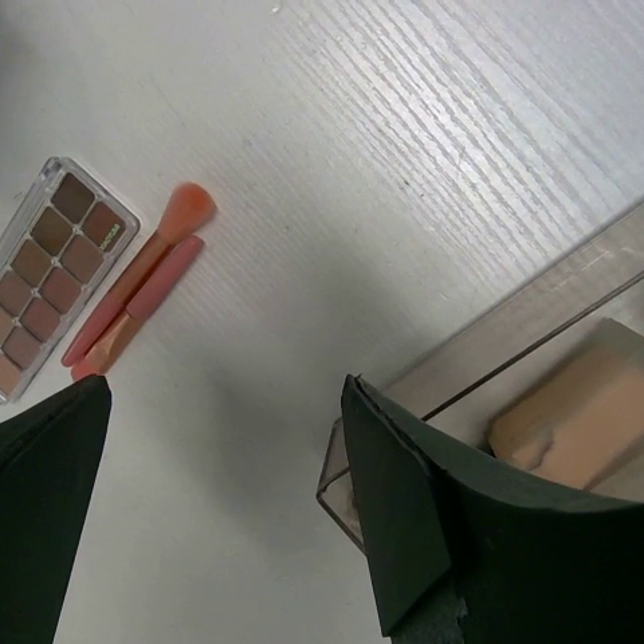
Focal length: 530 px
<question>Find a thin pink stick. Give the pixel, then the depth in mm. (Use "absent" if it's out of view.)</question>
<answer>(140,295), 251 mm</answer>
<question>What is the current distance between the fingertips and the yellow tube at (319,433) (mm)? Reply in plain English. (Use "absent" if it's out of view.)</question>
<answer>absent</answer>
